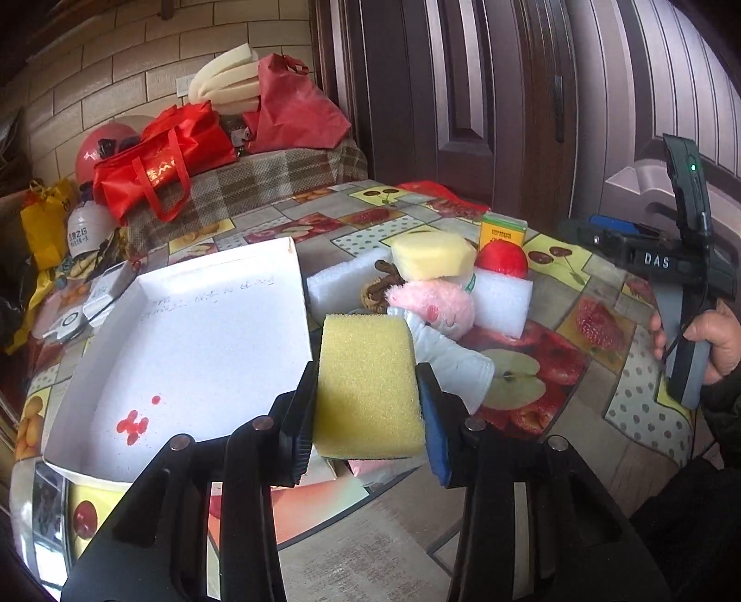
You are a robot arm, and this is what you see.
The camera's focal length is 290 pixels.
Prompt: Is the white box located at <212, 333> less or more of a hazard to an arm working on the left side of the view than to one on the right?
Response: more

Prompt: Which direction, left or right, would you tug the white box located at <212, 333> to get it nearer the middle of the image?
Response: right

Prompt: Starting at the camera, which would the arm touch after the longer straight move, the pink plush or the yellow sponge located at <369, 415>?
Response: the pink plush

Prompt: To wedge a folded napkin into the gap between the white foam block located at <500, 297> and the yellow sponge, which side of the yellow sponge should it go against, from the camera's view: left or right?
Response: right

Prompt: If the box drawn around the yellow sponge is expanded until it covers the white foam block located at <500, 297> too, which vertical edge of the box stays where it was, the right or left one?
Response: left

